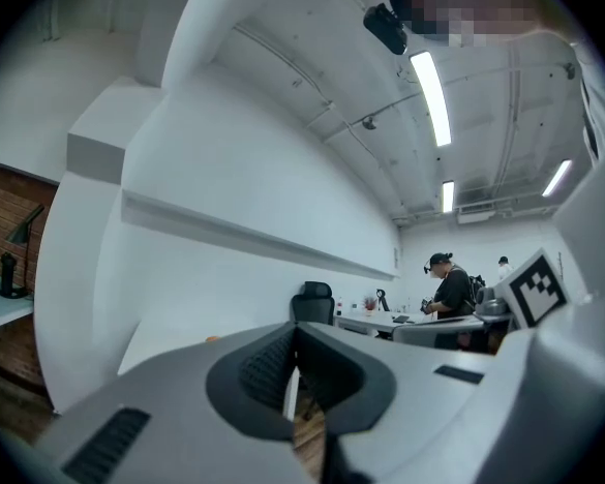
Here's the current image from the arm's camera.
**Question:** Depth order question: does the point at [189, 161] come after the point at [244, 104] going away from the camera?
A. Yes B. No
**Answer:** B

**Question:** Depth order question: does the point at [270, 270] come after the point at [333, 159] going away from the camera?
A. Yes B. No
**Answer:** B

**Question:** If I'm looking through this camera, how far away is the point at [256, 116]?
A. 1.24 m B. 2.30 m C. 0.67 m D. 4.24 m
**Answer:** A

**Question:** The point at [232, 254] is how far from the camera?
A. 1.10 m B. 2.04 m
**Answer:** A

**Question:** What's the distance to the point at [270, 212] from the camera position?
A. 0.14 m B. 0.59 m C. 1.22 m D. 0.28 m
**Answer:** C

